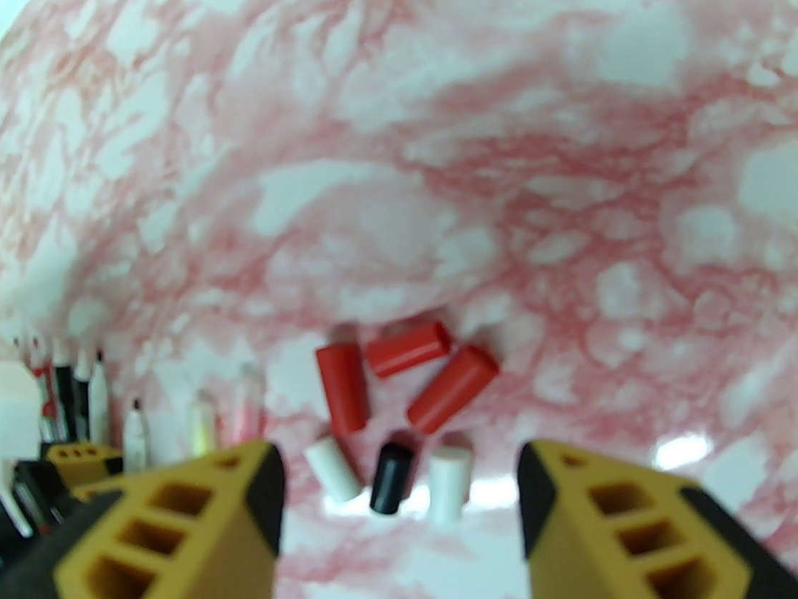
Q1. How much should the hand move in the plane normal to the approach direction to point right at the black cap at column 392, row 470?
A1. Go 0.6 centimeters left and 8.3 centimeters down.

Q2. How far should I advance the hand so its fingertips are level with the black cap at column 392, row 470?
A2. 5.7 centimeters ahead.

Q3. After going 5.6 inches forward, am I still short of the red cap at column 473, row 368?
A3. No.

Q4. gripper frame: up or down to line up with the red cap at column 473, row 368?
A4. You'd move down.

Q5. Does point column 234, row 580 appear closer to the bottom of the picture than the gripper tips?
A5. Yes.

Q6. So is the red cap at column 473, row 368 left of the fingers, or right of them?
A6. That's right.

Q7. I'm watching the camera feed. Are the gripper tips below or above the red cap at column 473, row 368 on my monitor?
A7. In the image, the gripper tips are below the red cap at column 473, row 368.

